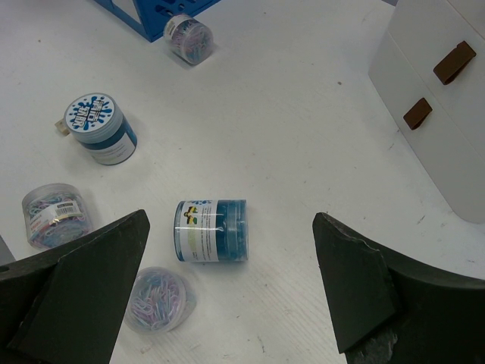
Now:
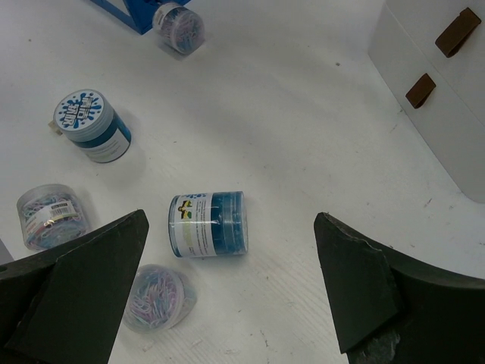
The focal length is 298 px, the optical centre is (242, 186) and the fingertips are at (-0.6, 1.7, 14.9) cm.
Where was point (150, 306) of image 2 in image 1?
[152, 308]
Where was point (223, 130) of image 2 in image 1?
[227, 139]
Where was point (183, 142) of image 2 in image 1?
[187, 150]
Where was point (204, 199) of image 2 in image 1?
[210, 205]
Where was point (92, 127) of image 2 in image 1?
[102, 130]
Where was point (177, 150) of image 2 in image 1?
[182, 157]
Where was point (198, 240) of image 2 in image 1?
[202, 245]
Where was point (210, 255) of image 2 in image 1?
[212, 261]
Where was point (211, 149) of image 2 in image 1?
[215, 157]
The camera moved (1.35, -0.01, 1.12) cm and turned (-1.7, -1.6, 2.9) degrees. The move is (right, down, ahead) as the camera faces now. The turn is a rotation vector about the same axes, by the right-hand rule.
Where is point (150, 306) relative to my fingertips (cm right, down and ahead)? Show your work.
In image 1: (152, 308)
Lens distortion: small
Corrected for the turn = (152, 308) rotated by (1.7, 1.6, -2.9) degrees = (168, 301)
Disparity in x = 168 - 150 = 18 px
Pixels from centre = 168 - 242 = -74 px
Depth = (focal length * move right - pixels from centre * move ahead) / disparity = (298 * 1.35 - (-74) * 1.12) / 18 = (402.3 - (-82.88)) / 18 = 485.18 / 18 = 27.0 cm
Right of the camera: about -8.4 cm
Down from the camera: about 11.0 cm
Offset = (right, down, depth) - fingertips = (-8.4, 11.0, 27.0) - (-0.6, 1.7, 14.9) = (-7.8, 9.3, 12.1) cm
Between the fingers? no
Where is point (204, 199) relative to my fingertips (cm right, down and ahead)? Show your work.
In image 1: (210, 205)
Lens distortion: small
Corrected for the turn = (210, 205) rotated by (1.7, 1.6, -2.9) degrees = (219, 197)
Disparity in x = 219 - 204 = 15 px
Pixels from centre = 219 - 242 = -23 px
Depth = (focal length * move right - pixels from centre * move ahead) / disparity = (298 * 1.35 - (-23) * 1.12) / 15 = (402.3 - (-25.76)) / 15 = 428.06 / 15 = 28.5 cm
Right of the camera = (x - centre x) * depth / focal length = (204 - 242) * 28.5 / 298 = -3.6 cm
Down from the camera = (y - centre y) * depth / focal length = (199 - 186) * 28.5 / 298 = 1.2 cm
Offset = (right, down, depth) - fingertips = (-3.6, 1.2, 28.5) - (-0.6, 1.7, 14.9) = (-3.0, -0.5, 13.6) cm
Between the fingers? no
